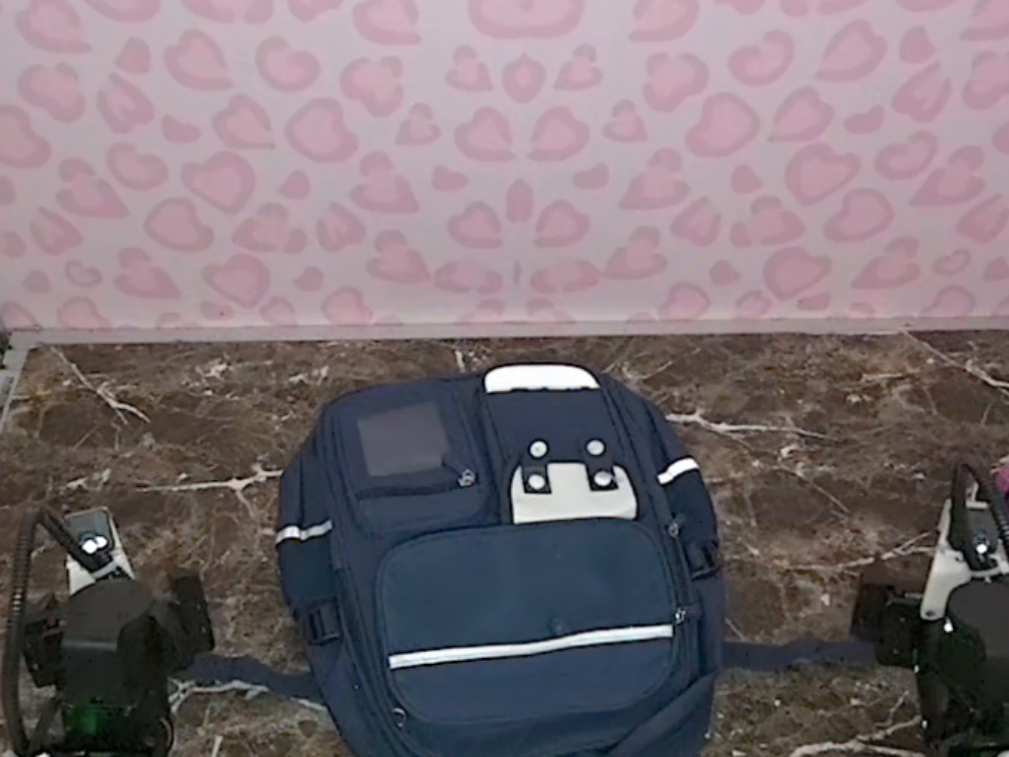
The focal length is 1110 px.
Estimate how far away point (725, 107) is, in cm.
106.5
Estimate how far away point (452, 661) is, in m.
0.868
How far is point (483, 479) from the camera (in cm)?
97.0
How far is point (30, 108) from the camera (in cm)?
105.3
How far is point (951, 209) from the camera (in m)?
1.151
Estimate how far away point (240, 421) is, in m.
1.165
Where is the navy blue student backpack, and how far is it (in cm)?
(505, 581), 90.9 cm
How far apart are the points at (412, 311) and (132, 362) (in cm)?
31.3
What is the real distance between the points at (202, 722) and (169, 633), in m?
0.252
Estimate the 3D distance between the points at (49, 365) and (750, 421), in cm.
75.4
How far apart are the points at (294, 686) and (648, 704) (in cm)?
30.6
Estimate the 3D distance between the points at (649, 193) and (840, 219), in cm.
20.6
